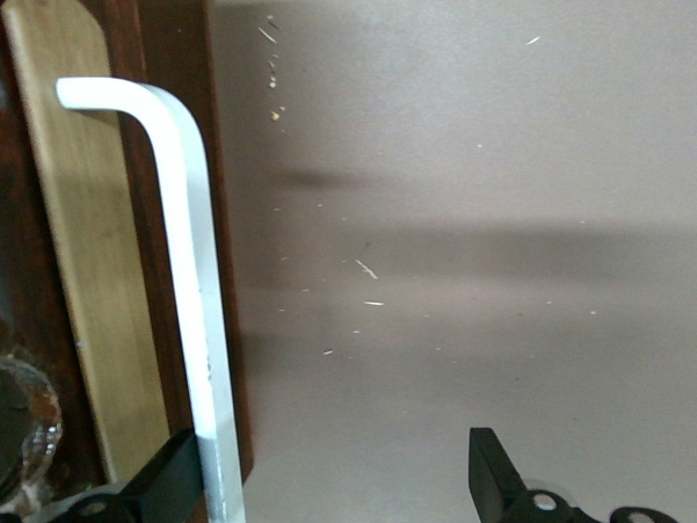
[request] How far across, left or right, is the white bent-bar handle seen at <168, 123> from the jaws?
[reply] Left 0.043 m.
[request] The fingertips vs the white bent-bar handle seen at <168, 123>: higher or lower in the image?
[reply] Lower.
